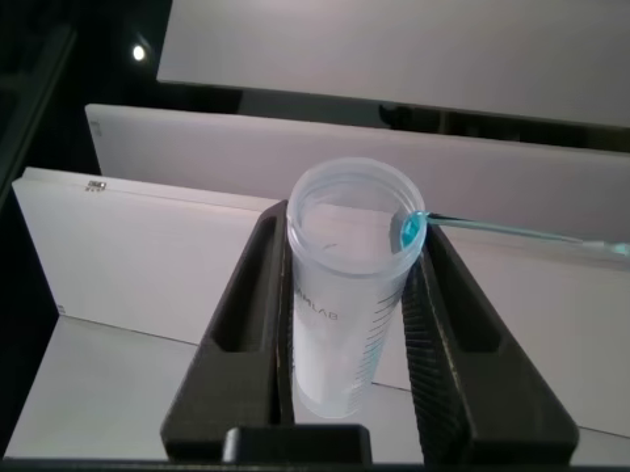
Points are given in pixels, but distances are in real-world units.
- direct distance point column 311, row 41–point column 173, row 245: 885 mm
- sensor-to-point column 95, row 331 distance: 1186 mm
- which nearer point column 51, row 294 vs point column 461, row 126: Point column 51, row 294
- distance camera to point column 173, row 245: 943 mm
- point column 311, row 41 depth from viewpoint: 1422 mm
